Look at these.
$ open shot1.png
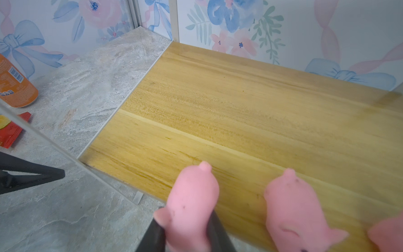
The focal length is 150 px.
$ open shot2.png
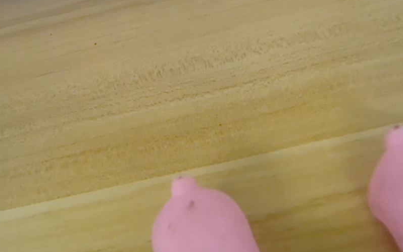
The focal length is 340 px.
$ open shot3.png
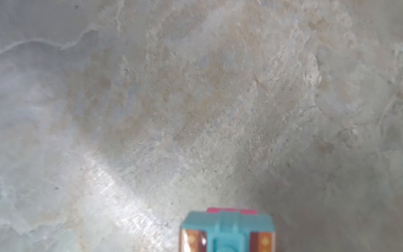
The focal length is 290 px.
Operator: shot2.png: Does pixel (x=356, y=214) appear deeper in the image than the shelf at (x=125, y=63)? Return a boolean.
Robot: false
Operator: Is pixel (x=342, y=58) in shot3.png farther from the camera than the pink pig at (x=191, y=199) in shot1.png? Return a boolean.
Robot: true
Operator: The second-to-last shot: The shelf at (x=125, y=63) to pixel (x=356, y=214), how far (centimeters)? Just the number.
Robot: 11.4
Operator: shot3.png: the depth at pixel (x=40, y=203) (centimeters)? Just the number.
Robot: 16.8
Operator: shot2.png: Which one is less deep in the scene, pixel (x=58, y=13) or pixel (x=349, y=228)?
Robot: pixel (x=349, y=228)
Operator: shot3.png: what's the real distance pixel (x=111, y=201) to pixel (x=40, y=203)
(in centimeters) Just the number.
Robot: 4.2
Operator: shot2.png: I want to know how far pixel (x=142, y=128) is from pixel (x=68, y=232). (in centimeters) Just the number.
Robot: 4.4
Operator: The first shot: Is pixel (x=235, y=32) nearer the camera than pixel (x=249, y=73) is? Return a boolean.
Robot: false
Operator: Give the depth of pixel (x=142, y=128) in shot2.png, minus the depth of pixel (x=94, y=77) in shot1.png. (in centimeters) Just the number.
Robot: -27.3
